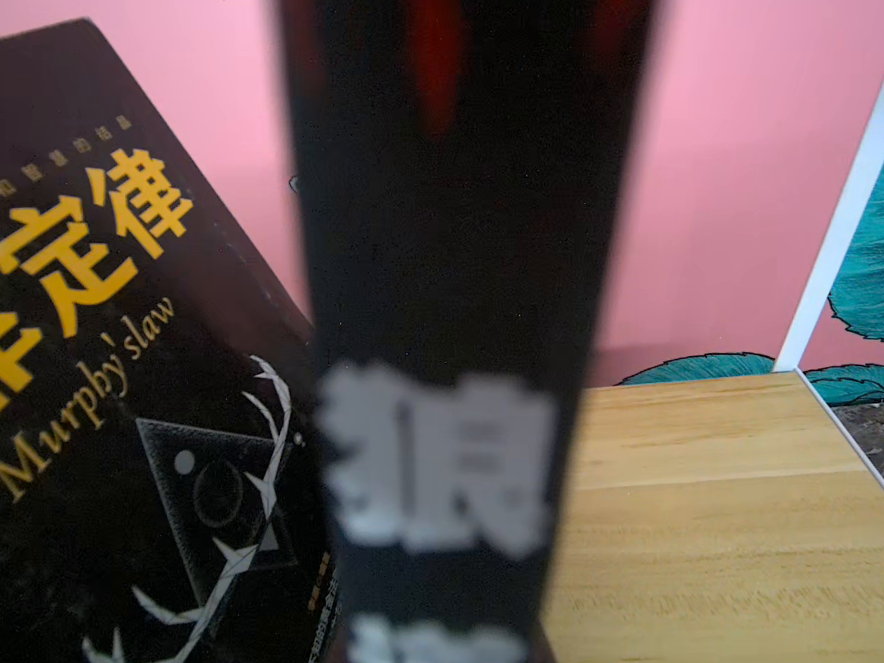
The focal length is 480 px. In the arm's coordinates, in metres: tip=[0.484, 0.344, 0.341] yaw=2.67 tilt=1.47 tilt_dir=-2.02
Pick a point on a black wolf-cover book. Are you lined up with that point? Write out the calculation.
Black wolf-cover book: at (40, 502)
Going straight down, the gripper lands: below the picture
Error right in the picture ≈ -0.074 m
Error up in the picture ≈ 0.007 m
Picture right, in the arm's axes = (cos(yaw), sin(yaw)) = (cos(2.67), sin(2.67)) = (-0.891, 0.454)
Picture up, in the arm's axes = (-sin(yaw), cos(yaw)) = (-0.454, -0.891)
Move = error right · picture right + error up · picture up = -0.074 · (-0.891, 0.454) + 0.007 · (-0.454, -0.891) = (0.063, -0.040) m
Goal = tip + move = (0.484, 0.344) + (0.063, -0.040) = (0.547, 0.304) m
Distance to move = √(0.063² + (-0.040)²) = 0.075 m
Lined up (within 0.02 m)? 0.075 ≥ 0.02, so no
